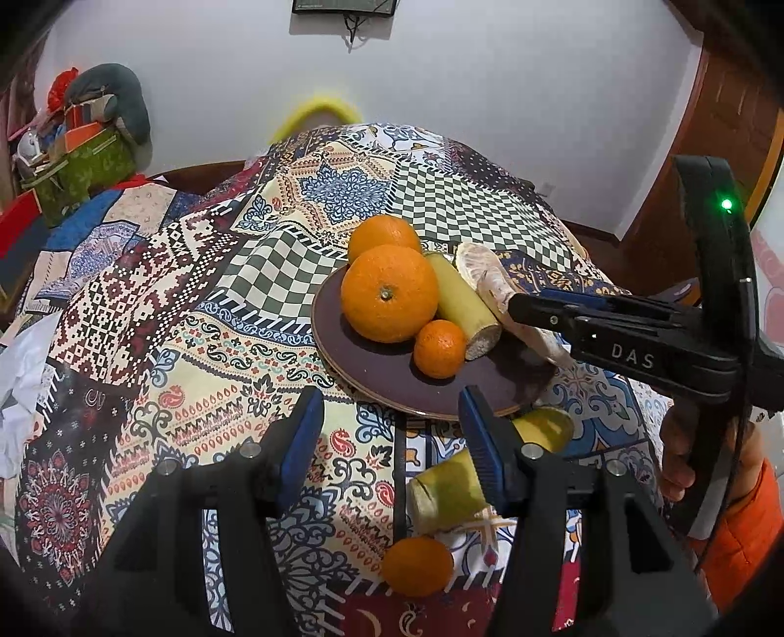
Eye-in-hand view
Question: In this image, is the small mandarin at column 440, row 342 narrower than 7.5cm? Reply YES or NO.
Answer: YES

Question: Measure how far the patchwork cloth at column 172, row 343 and the dark round plate at column 392, row 387 are from each other.
Answer: 14.7cm

Question: The pomelo segment at column 473, row 262 or the dark round plate at column 392, row 387, which one's closer?
Answer: the dark round plate

Question: distance camera the patchwork cloth at column 172, row 343
Answer: 15.6cm

Question: Let me know the depth of the small mandarin at column 440, row 342.
Answer: 18.1cm

Question: If you stretched a string from the pomelo segment at column 473, row 262 straight to the small mandarin at column 440, row 342, how long would it be?
Answer: 12.4cm

